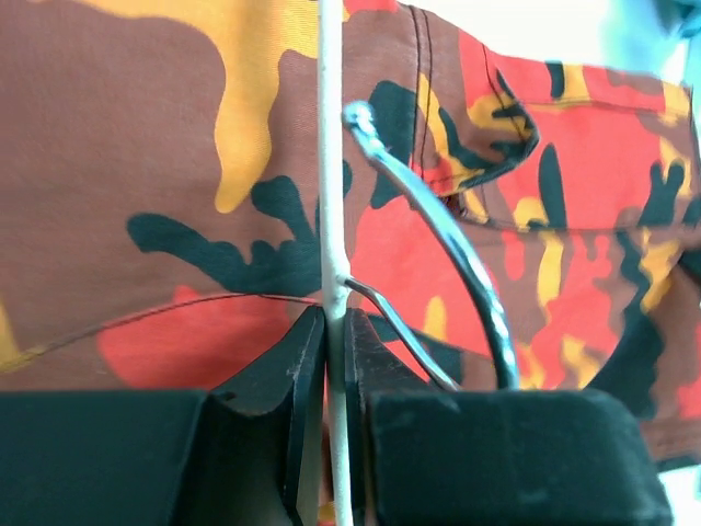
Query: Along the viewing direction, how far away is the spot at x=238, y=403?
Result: 6.9 centimeters
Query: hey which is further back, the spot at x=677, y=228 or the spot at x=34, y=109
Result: The spot at x=677, y=228
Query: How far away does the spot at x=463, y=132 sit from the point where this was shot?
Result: 21.6 centimeters
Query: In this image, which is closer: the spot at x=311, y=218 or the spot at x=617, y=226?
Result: The spot at x=311, y=218
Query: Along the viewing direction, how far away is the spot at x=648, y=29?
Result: 36.3 centimeters
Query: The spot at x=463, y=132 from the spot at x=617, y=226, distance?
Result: 12.2 centimeters
